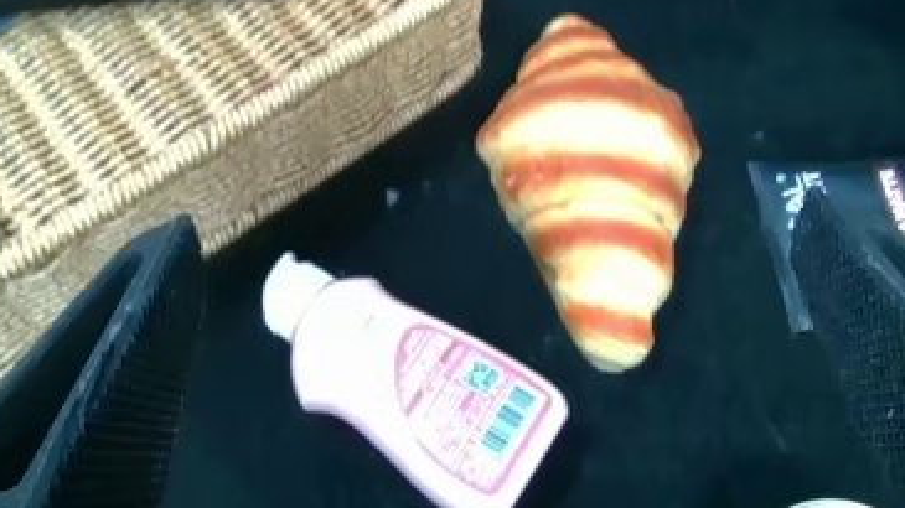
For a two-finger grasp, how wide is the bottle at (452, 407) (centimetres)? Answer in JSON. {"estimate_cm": 4.4}
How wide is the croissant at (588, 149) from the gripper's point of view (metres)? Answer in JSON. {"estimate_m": 0.077}
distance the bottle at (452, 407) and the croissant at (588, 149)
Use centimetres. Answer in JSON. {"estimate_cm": 10.5}
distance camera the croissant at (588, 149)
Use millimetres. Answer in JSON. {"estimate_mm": 290}
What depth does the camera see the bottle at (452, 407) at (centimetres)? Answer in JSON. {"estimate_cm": 26.1}
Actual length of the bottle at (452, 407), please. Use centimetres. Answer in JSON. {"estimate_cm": 11.0}
